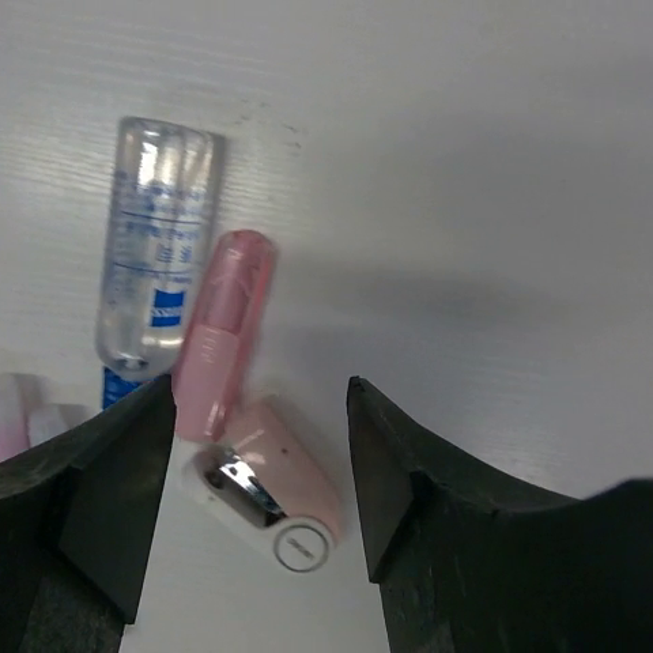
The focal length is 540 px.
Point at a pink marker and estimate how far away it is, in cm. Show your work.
Pixel: (227, 313)
Edge pixels: (188, 440), (252, 232)
Span in pixels = √((252 − 188)² + (440 − 232)²) = 218 px
Actual span ≈ 8.5 cm
Distance = focal length × actual span ÷ span in pixels = 540 × 8.5 ÷ 218 = 21.1 cm
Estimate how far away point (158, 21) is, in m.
0.188
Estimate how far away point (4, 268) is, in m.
0.213
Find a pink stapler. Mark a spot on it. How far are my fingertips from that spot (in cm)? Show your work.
Where the fingertips would meet: pixel (259, 391), depth ≈ 14.9 cm
Pink stapler: pixel (257, 479), depth ≈ 20.3 cm
Forward = object depth − fingertip depth = 20.3 − 14.9 = 5.4 cm
Right of the fingertips ≈ -0.3 cm
Down from the fingertips ≈ 4.0 cm
Distance = √(forward² + right² + down²) = √(5.4² + (-0.3)² + 4.0²) = 6.7 cm
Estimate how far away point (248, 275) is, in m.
0.198
